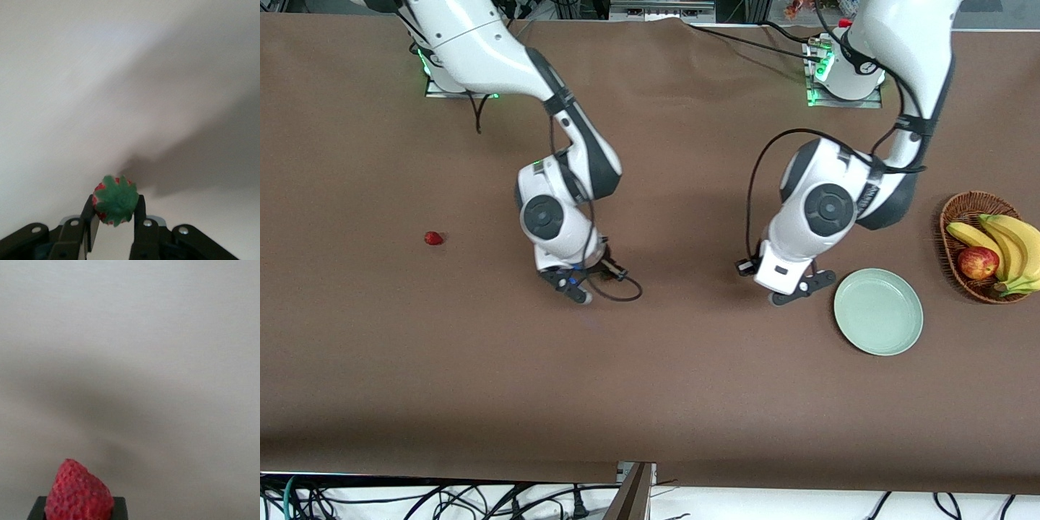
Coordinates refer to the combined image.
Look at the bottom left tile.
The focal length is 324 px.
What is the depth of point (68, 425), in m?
0.272
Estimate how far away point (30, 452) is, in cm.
27.7
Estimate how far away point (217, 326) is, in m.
0.256
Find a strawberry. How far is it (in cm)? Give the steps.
Position in the image: (78, 507)
Edge pixels: (46, 504), (112, 509)
Size in the image = √((112 − 46)² + (509 − 504)²) = 66 px
Actual size ≈ 2.9 cm
Depth = focal length × actual size / size in the image = 324 × 2.9 / 66 = 14.2 cm
